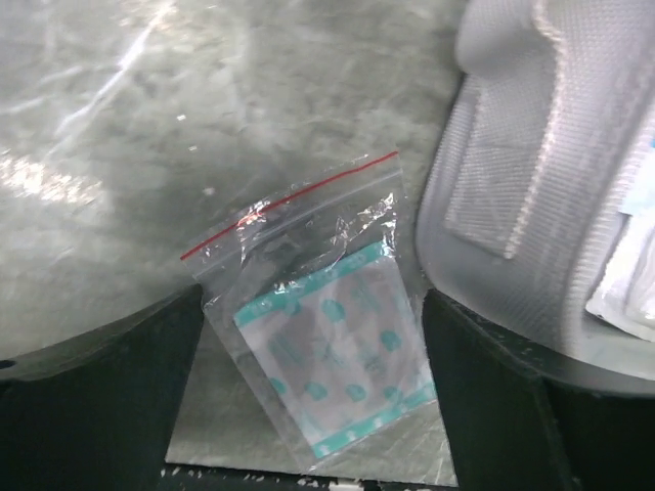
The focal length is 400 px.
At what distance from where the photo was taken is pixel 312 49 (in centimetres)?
13.8

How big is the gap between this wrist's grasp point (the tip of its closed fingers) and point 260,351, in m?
0.037

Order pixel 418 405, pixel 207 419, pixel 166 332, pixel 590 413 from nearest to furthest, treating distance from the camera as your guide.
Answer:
pixel 590 413
pixel 166 332
pixel 207 419
pixel 418 405

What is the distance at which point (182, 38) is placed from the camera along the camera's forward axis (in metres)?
0.127

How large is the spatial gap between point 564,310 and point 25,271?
0.163 m

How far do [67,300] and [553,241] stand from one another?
0.155 m

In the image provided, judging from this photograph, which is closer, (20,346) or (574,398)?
(574,398)

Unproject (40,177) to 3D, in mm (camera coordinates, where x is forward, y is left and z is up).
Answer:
(127, 92, 23)

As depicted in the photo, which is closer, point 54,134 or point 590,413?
point 590,413

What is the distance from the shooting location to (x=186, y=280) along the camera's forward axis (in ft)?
0.492

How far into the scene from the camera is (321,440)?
0.187 m

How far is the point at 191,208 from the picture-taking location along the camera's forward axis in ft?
0.469

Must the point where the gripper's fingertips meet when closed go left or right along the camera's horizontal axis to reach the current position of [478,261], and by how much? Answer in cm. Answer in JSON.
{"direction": "right", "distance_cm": 5.3}

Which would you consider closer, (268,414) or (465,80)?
(465,80)

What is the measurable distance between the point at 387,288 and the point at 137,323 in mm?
104

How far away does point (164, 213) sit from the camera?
0.462 ft

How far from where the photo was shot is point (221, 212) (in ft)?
0.479

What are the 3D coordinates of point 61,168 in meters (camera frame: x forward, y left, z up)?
(0.128, 0.086, 0.026)

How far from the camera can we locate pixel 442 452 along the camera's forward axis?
21.3cm

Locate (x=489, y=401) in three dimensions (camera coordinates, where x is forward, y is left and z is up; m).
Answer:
(0.086, -0.036, -0.033)

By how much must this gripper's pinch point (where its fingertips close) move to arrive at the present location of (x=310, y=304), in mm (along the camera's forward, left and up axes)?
(17, 1, -6)

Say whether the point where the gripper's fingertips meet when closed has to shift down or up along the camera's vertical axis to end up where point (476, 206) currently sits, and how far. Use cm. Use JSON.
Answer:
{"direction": "up", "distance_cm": 3.1}

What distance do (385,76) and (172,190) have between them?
0.088 m

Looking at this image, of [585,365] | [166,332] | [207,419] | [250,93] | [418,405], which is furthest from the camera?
[418,405]

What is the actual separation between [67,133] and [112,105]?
0.055 ft

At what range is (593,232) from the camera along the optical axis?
3.45 inches
